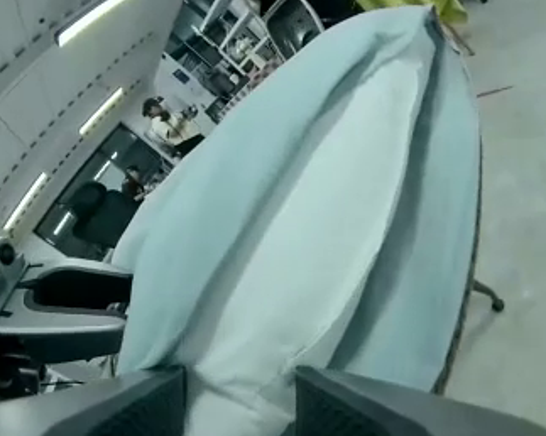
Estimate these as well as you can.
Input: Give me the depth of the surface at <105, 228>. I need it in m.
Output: 1.24
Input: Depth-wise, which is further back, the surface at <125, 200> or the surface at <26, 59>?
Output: surface at <26, 59>
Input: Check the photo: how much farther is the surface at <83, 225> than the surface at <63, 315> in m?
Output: 1.04
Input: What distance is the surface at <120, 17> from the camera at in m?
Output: 2.88
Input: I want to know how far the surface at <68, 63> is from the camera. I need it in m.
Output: 2.60
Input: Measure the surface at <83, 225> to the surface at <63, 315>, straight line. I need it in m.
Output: 1.37
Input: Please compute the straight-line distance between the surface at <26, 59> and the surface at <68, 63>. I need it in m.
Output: 1.04
